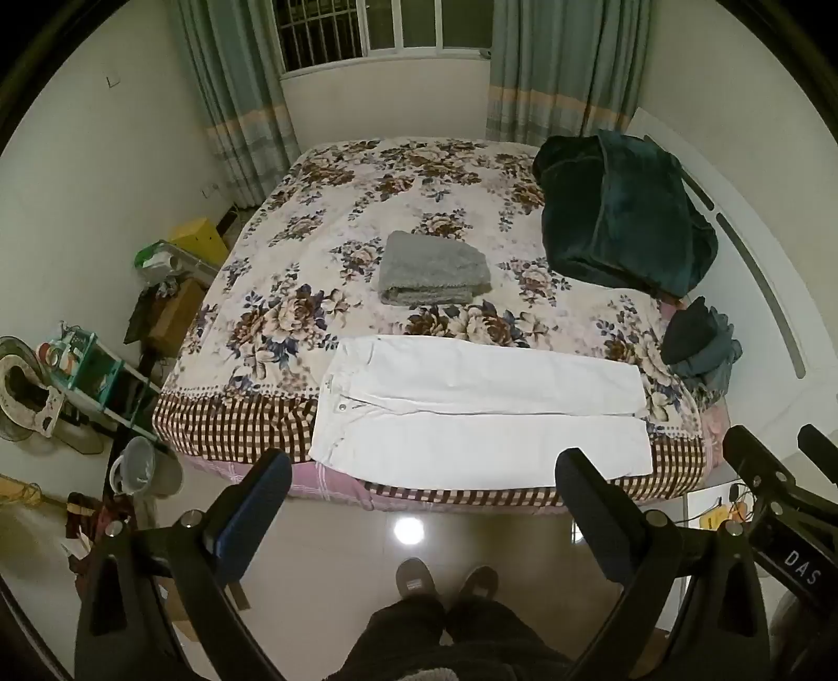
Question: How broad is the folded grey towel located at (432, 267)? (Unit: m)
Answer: Approx. 0.304 metres

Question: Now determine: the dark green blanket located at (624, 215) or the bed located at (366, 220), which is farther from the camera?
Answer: The bed

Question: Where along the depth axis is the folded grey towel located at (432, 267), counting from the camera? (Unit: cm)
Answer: Approx. 84.4 centimetres

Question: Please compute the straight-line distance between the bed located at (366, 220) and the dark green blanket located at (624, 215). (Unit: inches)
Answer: Approx. 34.3 inches

